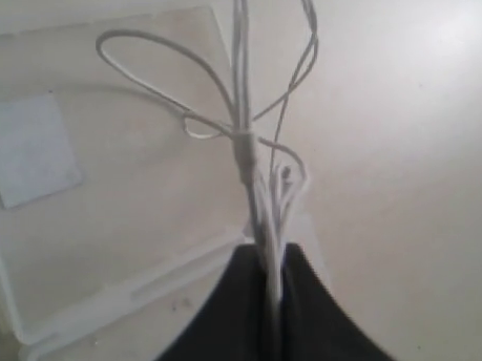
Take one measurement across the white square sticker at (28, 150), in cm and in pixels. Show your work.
True size ≈ 3.1 cm
Opposite edges: (12, 101), (44, 196)
Size in pixels = sqrt((44 - 12)^2 + (196 - 101)^2) = 100 px
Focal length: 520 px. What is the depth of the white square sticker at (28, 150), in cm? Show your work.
Depth = focal length * true size / size in pixels = 520 * 3.1 / 100 = 16.1 cm
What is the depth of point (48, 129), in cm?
16.8
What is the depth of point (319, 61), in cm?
24.6
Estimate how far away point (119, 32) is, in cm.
18.7
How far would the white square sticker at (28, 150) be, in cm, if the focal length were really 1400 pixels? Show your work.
Depth = focal length * true size / size in pixels = 1400 * 3.1 / 100 = 43.4 cm
